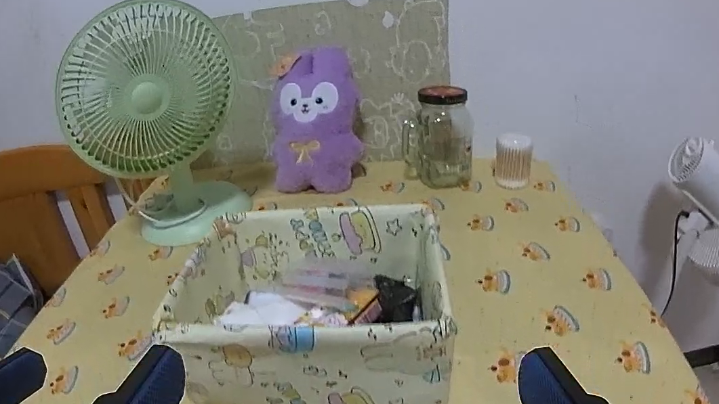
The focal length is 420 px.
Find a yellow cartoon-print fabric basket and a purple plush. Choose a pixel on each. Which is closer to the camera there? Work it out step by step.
Yellow cartoon-print fabric basket: at (359, 372), depth: about 25.5 cm
Purple plush: at (314, 106), depth: about 58.7 cm
Compare the depths: 25.5 < 58.7
Answer: yellow cartoon-print fabric basket
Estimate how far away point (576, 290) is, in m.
0.381
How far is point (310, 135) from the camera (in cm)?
59.0
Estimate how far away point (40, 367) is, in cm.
13.3
